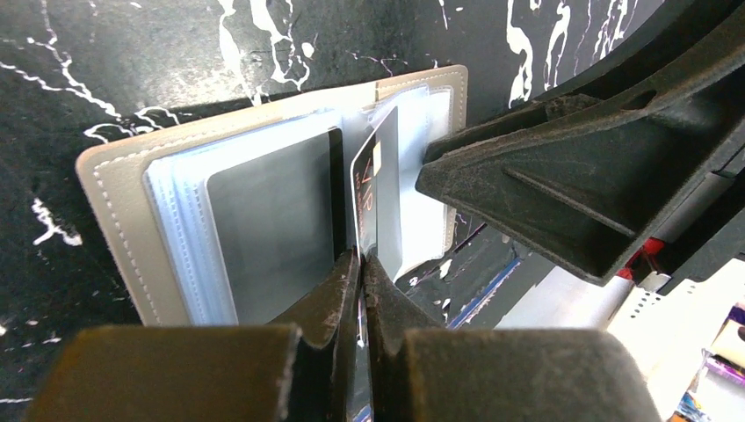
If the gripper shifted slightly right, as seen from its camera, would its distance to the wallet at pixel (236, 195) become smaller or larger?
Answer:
larger
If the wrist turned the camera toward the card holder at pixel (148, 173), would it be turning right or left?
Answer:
left
